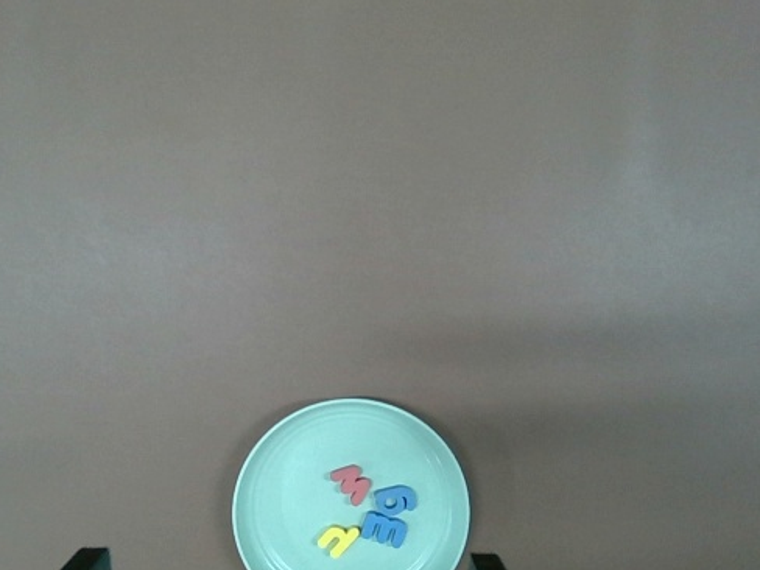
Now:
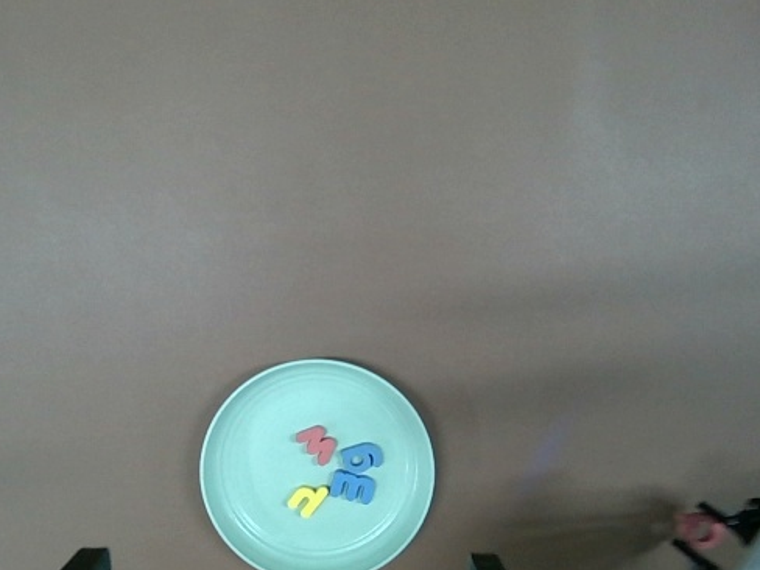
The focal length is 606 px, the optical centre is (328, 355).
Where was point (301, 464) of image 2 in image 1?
[334, 503]
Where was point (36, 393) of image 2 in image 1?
[72, 414]
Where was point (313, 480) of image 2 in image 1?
[345, 520]
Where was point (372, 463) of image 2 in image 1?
[406, 506]
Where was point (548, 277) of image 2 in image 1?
[592, 331]
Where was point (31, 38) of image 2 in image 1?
[99, 65]
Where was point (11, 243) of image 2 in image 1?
[60, 264]
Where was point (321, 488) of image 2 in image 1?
[352, 528]
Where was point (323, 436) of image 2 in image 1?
[358, 476]
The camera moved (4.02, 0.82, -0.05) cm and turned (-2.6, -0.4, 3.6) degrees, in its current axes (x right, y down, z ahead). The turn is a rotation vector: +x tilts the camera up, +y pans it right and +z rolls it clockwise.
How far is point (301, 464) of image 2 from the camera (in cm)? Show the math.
Match in image 1: (334, 503)
Lens distortion: small
With the camera's turn undone = (334, 503) rotated by (2.6, 0.4, -3.6) degrees = (346, 473)
Parallax in x = 346 - 301 = 45 px
Pixels from centre = 346 - 328 = 18 px
Depth = (focal length × move right - pixels from centre × move ahead) / parallax = (606 × 4.02 - 18 × (-0.05)) / 45 = (2436.12 - (-0.9)) / 45 = 2437.02 / 45 = 54.2 cm
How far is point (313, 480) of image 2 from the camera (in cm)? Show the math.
Match in image 1: (345, 520)
Lens distortion: small
With the camera's turn undone = (345, 520) rotated by (2.6, 0.4, -3.6) degrees = (358, 489)
Parallax in x = 358 - 313 = 45 px
Pixels from centre = 358 - 328 = 30 px
Depth = (focal length × move right - pixels from centre × move ahead) / parallax = (606 × 4.02 - 30 × (-0.05)) / 45 = (2436.12 - (-1.5)) / 45 = 2437.62 / 45 = 54.2 cm
